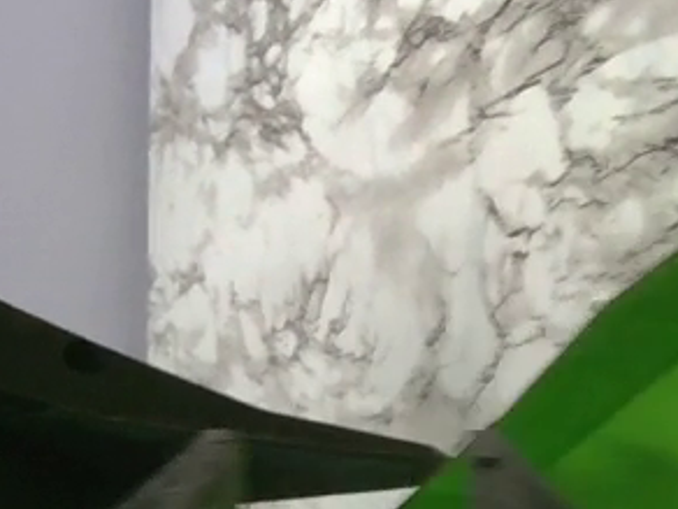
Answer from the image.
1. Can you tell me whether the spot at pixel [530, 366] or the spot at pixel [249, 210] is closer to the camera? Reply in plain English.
Looking at the spot at pixel [530, 366] and the spot at pixel [249, 210], the camera sits closer to the spot at pixel [530, 366].
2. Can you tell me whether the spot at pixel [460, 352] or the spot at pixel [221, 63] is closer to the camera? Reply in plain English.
Looking at the spot at pixel [460, 352] and the spot at pixel [221, 63], the camera sits closer to the spot at pixel [460, 352].
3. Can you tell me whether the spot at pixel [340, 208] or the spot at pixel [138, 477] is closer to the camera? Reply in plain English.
Looking at the spot at pixel [340, 208] and the spot at pixel [138, 477], the camera sits closer to the spot at pixel [138, 477].
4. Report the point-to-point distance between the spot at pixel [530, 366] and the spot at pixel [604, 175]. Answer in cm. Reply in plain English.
The direct distance between the spot at pixel [530, 366] and the spot at pixel [604, 175] works out to 5.8 cm.
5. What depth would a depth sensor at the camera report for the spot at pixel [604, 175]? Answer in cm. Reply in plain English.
The depth of the spot at pixel [604, 175] is 22.5 cm.
